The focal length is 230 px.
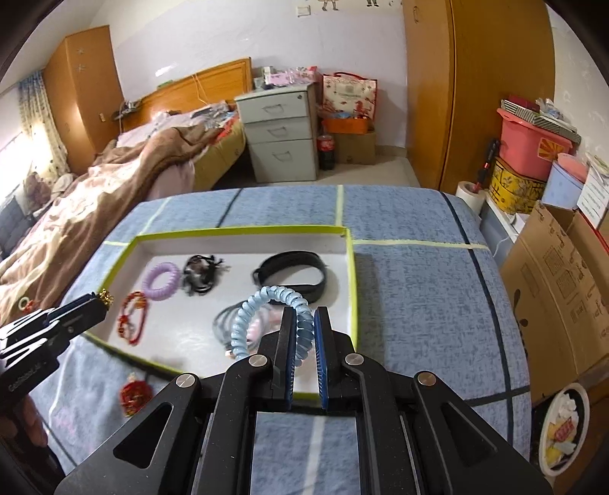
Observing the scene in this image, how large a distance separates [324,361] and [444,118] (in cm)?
97.5

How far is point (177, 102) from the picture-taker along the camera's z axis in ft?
4.468

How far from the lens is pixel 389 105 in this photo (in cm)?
127.9

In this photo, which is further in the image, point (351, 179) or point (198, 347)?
point (351, 179)

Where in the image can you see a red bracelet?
(132, 316)

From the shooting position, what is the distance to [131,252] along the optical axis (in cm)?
25.0

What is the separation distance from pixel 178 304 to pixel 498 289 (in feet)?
1.068

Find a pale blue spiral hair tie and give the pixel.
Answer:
[266, 304]

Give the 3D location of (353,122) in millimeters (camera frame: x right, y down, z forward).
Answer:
(312, -819, 1250)

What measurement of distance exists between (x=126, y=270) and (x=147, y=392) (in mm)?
165

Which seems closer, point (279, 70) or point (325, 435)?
point (325, 435)

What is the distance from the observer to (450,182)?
82.3cm

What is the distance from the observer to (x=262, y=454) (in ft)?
0.377

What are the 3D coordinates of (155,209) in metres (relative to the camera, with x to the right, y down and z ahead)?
(-0.268, -0.085, 0.361)

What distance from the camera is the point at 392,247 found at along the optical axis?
9.13 inches

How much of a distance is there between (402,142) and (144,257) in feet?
5.669

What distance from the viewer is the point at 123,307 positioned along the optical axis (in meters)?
0.200

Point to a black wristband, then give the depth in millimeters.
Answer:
(293,275), 220 millimeters

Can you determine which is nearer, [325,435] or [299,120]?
[325,435]

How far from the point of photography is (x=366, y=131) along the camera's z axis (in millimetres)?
1295
